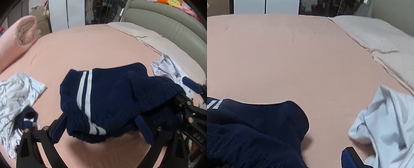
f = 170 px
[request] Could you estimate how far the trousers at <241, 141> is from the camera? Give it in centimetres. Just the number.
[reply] 10.2
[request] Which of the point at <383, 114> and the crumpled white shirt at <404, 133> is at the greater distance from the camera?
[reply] point at <383, 114>
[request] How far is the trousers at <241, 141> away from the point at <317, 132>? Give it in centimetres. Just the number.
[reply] 16.9
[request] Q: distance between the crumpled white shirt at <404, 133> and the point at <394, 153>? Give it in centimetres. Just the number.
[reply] 2.8
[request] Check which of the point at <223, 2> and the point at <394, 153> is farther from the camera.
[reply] point at <223, 2>
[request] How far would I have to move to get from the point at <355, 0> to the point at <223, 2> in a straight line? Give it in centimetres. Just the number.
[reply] 154.7
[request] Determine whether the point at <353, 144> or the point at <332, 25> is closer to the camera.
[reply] point at <353, 144>
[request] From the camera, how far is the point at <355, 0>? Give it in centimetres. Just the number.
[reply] 176.3
